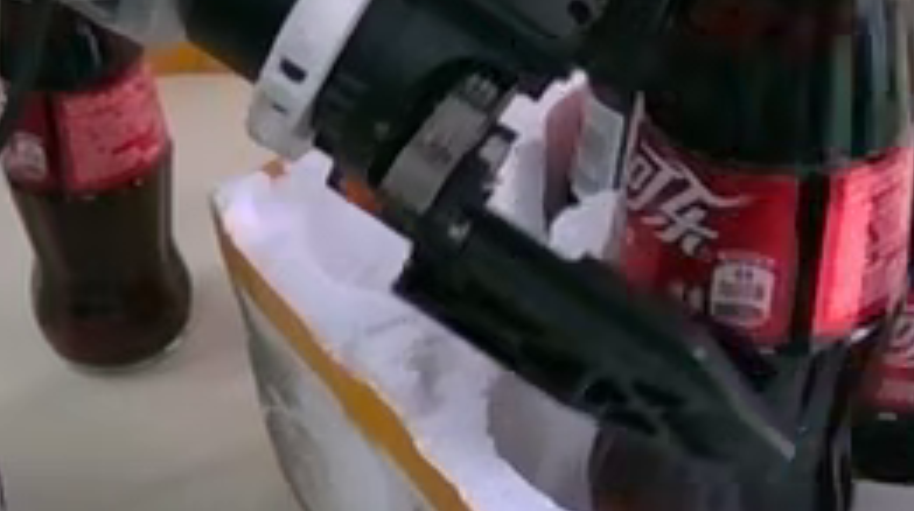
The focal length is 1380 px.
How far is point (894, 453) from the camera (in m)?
0.304
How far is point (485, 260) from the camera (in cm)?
25.3
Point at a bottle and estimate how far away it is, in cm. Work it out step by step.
Pixel: (768, 166)
Opposite edges: (643, 112), (911, 145)
Size in the image = √((911 − 643)² + (145 − 112)²) = 270 px
True size ≈ 4.7 cm
Depth = focal length × true size / size in the image = 1380 × 4.7 / 270 = 24.0 cm
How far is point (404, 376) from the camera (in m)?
0.301
